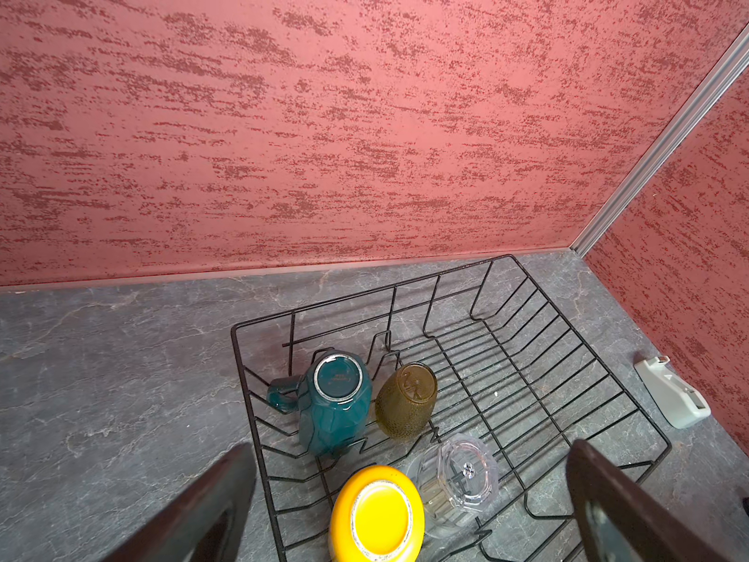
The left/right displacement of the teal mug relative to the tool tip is 73 millimetres left.
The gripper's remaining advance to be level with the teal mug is 163 millimetres.
